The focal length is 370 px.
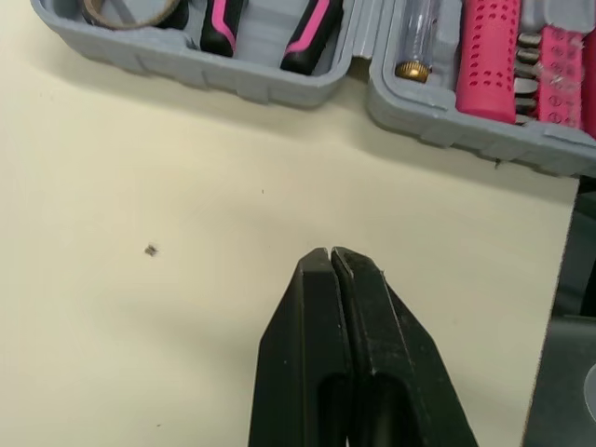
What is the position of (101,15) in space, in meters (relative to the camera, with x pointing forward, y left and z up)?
(0.146, 0.079, 0.084)

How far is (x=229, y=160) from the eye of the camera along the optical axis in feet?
0.470

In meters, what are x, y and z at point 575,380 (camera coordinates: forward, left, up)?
(0.133, -0.101, -0.057)

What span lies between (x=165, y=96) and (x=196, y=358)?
10.2cm

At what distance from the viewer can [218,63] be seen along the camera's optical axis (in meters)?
0.128

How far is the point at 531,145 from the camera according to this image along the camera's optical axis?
5.19 inches

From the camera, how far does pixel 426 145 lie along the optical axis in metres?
0.150

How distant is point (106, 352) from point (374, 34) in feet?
0.485

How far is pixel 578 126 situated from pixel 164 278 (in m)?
0.163

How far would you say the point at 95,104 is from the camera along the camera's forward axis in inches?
5.72

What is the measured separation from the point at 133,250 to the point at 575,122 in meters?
0.171

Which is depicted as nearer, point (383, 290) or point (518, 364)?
point (383, 290)

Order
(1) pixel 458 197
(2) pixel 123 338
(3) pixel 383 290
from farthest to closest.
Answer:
(1) pixel 458 197 > (2) pixel 123 338 > (3) pixel 383 290

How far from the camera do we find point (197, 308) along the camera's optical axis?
5.06 inches

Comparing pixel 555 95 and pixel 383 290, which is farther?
pixel 555 95

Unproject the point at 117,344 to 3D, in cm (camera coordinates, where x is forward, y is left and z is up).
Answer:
(12.4, 6.1, -4.1)

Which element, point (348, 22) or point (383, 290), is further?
point (348, 22)

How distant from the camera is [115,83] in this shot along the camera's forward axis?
0.148 m

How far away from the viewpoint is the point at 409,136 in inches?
5.92

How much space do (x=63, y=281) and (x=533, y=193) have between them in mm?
182

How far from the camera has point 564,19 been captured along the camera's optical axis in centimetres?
14.8

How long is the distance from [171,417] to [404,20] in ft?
0.549

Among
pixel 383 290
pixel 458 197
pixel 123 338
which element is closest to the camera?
pixel 383 290
